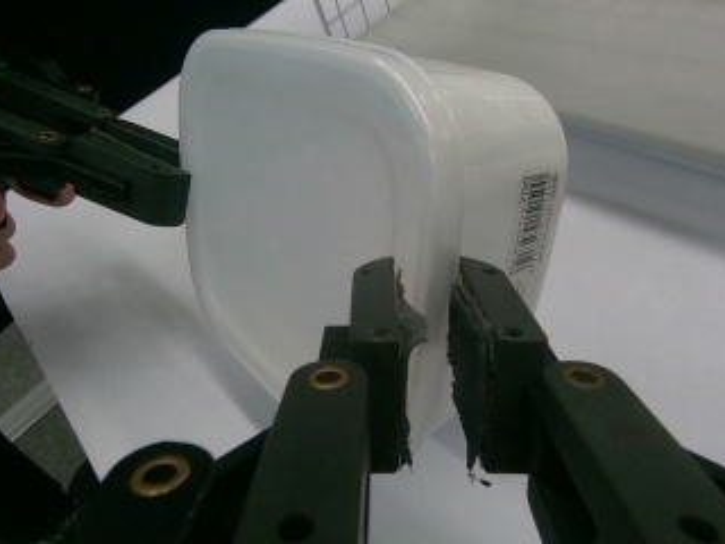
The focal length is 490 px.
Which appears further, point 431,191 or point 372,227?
point 372,227

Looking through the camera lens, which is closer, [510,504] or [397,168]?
[397,168]

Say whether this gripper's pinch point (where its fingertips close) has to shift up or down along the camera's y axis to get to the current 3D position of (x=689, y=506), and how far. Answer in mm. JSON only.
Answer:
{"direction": "down", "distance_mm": 16}

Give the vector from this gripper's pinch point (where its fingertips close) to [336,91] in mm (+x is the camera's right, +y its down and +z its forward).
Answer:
(-20, -50, 8)

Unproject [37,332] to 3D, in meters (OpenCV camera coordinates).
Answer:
(-0.205, 0.038, 0.318)

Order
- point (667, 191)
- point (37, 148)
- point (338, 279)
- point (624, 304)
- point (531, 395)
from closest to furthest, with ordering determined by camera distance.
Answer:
point (531, 395) < point (338, 279) < point (37, 148) < point (624, 304) < point (667, 191)

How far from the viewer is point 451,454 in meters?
0.195

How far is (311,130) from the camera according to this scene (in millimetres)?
138

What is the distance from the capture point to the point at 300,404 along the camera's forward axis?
0.209 ft

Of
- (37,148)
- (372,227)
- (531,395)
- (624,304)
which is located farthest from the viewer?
(624,304)

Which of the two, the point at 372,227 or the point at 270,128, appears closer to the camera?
the point at 372,227

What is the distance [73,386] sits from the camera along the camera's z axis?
0.920 feet

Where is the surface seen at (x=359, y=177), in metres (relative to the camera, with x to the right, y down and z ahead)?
(-0.001, -0.024, 0.125)

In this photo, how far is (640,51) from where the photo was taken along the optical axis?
28.1 cm

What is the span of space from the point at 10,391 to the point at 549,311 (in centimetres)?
139.7

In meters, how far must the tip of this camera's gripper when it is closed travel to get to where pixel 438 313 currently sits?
0.005

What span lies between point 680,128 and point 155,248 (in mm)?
316

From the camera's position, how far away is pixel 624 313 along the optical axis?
0.207 metres

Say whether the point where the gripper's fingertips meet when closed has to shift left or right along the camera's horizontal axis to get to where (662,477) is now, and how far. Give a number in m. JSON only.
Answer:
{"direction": "right", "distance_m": 0.018}

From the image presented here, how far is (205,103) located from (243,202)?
38mm

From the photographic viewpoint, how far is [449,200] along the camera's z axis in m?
0.101

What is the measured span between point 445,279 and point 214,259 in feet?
0.395

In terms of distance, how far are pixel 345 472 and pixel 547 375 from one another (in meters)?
0.035

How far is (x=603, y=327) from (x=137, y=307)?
25.9 cm

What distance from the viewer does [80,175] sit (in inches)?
6.97

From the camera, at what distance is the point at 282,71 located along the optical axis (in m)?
0.141

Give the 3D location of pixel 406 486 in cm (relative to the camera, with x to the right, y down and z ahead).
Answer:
(1.8, 8.4, 19.3)
